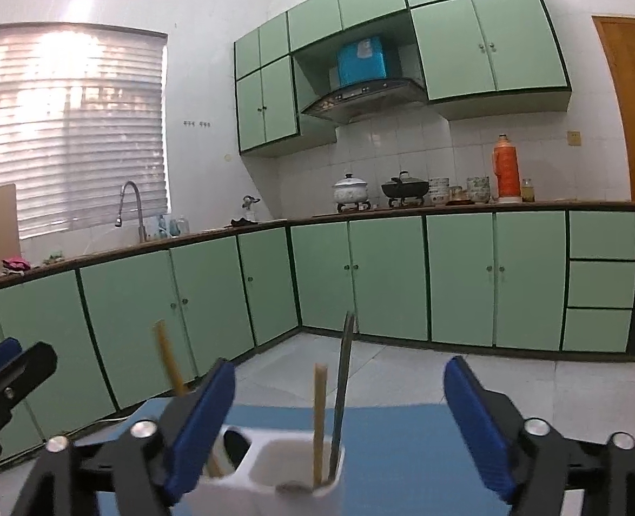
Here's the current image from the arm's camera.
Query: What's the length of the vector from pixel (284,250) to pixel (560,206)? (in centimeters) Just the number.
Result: 167.8
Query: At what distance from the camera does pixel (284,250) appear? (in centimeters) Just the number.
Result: 222.4
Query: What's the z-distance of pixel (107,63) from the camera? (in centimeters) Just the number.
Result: 162.6
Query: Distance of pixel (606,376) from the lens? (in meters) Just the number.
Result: 1.034
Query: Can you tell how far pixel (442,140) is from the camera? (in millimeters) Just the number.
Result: 2025
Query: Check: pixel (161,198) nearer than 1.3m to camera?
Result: no
